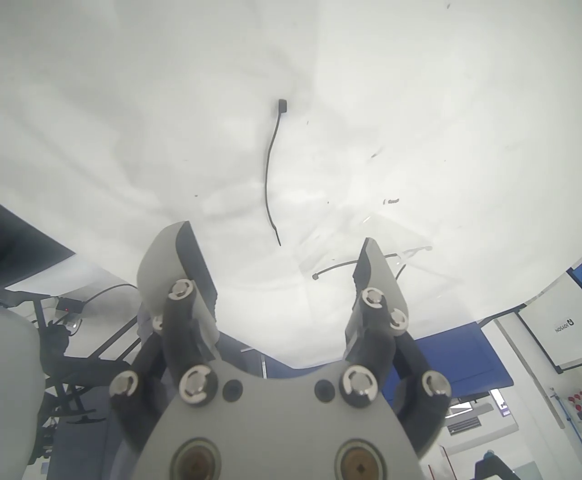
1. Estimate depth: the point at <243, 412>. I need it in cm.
5.3 cm
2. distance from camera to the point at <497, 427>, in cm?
338.6 cm
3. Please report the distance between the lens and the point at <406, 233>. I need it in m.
0.180 m
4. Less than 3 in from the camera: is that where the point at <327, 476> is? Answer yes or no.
Yes
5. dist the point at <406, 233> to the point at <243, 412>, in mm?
178 mm
